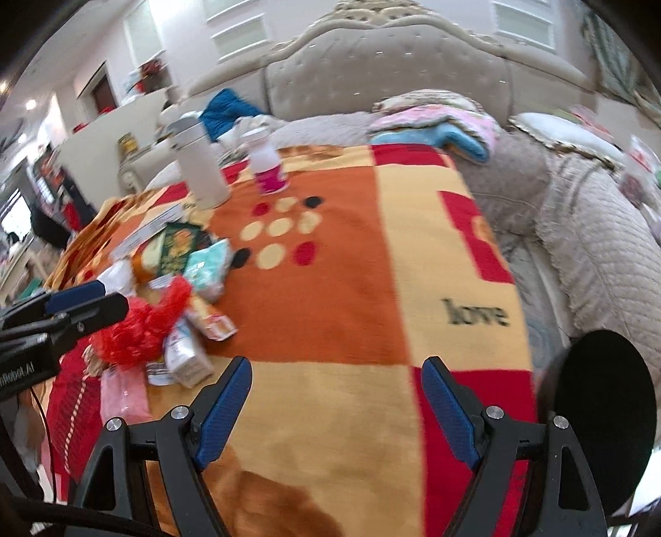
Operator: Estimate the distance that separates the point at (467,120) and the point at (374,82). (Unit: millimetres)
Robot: 719 mm
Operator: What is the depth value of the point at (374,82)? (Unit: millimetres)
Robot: 1033 mm
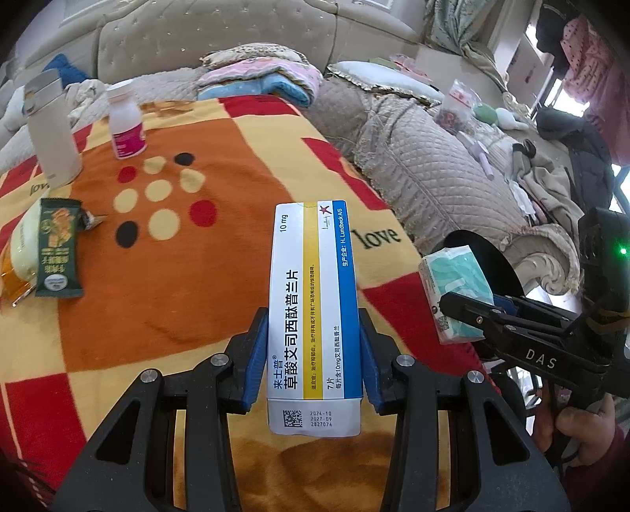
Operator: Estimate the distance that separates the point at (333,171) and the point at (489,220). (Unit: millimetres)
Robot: 615 mm
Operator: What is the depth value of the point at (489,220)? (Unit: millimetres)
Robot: 602 mm
